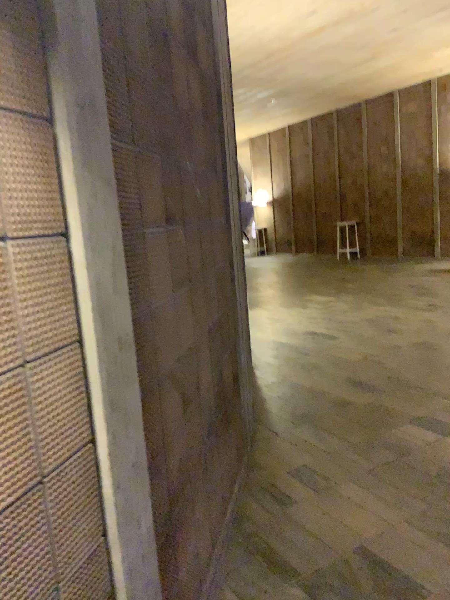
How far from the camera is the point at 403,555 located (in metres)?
2.24

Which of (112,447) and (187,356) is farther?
(187,356)

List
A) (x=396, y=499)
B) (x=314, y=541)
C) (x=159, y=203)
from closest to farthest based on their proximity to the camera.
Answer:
(x=159, y=203) < (x=314, y=541) < (x=396, y=499)

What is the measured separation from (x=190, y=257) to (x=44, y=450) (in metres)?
1.28

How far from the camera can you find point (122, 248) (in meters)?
1.41

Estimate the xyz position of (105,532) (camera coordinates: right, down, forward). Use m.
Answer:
(-0.30, 0.61, 1.27)

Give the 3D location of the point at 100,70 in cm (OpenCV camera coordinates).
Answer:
(-33, -59, 132)

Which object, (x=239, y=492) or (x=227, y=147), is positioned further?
(x=227, y=147)

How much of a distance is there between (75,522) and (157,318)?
2.42ft

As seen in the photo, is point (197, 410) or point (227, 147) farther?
point (227, 147)

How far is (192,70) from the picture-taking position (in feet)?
7.83

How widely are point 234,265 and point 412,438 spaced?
1.65 m

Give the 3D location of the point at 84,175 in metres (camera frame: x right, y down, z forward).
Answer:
(-0.34, -0.28, 1.20)

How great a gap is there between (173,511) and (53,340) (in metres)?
1.01

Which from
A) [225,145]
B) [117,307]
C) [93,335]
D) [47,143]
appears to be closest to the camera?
[47,143]

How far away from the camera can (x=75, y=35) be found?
3.78 ft

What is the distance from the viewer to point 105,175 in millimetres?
1302

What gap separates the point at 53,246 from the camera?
1105 mm

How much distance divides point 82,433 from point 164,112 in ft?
4.12

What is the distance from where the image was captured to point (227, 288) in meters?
3.01

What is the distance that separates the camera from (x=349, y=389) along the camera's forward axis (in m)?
4.24

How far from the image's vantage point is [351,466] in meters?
3.01

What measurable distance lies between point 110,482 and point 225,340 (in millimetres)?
1660
